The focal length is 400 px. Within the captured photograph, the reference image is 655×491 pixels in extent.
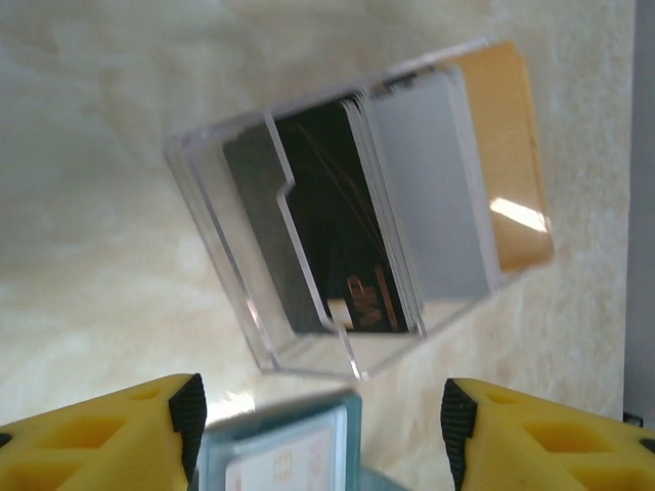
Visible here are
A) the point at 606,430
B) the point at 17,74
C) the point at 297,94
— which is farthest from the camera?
the point at 297,94

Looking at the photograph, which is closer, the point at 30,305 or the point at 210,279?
the point at 30,305

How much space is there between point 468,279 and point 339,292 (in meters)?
0.050

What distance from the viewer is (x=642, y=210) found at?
1.603 ft

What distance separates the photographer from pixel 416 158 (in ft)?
0.470

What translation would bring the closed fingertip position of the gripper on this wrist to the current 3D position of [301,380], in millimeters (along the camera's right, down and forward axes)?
(-10, 28, 97)

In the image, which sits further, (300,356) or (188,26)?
(300,356)

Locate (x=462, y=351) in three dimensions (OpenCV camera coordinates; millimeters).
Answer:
(95, 69, 269)

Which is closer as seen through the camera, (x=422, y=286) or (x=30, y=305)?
(x=30, y=305)

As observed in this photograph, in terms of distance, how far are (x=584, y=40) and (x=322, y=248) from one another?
36.3cm

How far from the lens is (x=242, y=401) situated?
0.173 meters

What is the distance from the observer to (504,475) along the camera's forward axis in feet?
0.210

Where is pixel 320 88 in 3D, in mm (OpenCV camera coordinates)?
(0, -75, 187)

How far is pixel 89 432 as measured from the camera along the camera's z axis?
70mm

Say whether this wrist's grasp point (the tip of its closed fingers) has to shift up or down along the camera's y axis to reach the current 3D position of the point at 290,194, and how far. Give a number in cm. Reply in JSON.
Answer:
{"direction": "up", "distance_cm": 5.4}

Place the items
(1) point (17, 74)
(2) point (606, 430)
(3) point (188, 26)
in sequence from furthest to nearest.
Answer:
(3) point (188, 26) > (1) point (17, 74) > (2) point (606, 430)

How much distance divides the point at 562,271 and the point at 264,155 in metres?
0.322

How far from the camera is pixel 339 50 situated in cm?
19.2

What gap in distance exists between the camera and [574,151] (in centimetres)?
35.6

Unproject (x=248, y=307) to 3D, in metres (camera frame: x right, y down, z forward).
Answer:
(-0.031, 0.025, 0.172)

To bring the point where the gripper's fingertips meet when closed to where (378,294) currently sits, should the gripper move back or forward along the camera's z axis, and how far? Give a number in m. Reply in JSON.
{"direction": "forward", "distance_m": 0.053}

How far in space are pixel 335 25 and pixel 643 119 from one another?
18.04 inches

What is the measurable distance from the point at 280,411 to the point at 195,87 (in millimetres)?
143

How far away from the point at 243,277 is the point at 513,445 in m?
0.126

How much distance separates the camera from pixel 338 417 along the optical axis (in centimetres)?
19.4

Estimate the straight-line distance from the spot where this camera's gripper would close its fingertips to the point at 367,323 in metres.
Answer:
0.063

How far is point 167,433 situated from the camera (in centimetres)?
7.3
